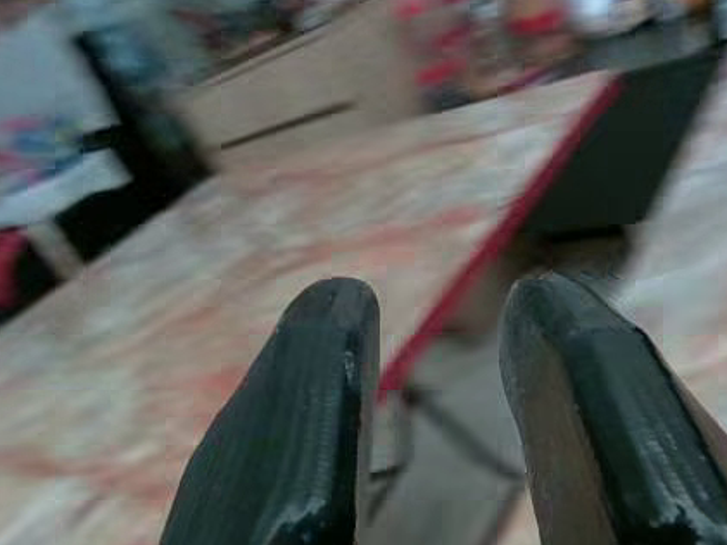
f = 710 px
What is the distance between the camera and the point at column 700, row 352, in metres? Leave out the unit.
=> 0.349
camera to the point at column 214, row 463 distance pls
Use metres. Leave out the unit.
=> 0.066
Kindly provide the distance between the point at column 700, row 352 and the point at column 66, row 488. Use metres. Leave out the unit.
=> 0.429
